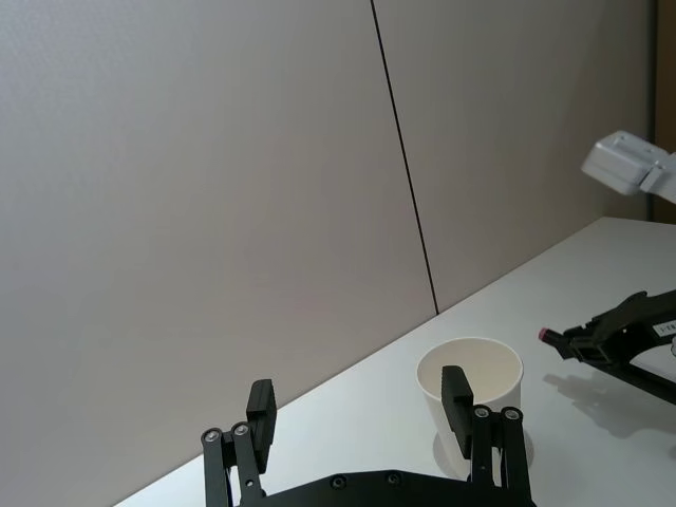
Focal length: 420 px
Operator: Is it more than 30 inches from the camera to the point at (198, 118)?
Robot: no
Operator: Please tell me the depth of the point at (449, 74) as seen from the camera. Answer in a sentence.
Robot: From the viewpoint of this photo, the point at (449, 74) is 22.4 inches away.
Operator: So how far away from us is the point at (315, 165) in this picture? Answer in a sentence.
Robot: The point at (315, 165) lies at roughly 19.8 inches from the camera.
Operator: Work out which of the point at (264, 418) and the point at (650, 465) is closer to the camera. Answer in a sentence.
Robot: In this photo, of the point at (264, 418) and the point at (650, 465), the one closer to the camera is the point at (264, 418).
Operator: depth from camera for the point at (239, 110)
Answer in a sentence.
Robot: From the lens, the point at (239, 110) is about 17.6 inches away.
Operator: Tell me the distance between the point at (239, 110) and the point at (315, 165). Reply in plain English.
Robot: Straight-line distance, the point at (239, 110) to the point at (315, 165): 4.3 inches.
Operator: Report the depth value at the point at (566, 109). Answer in a sentence.
Robot: The point at (566, 109) lies at roughly 27.4 inches from the camera.
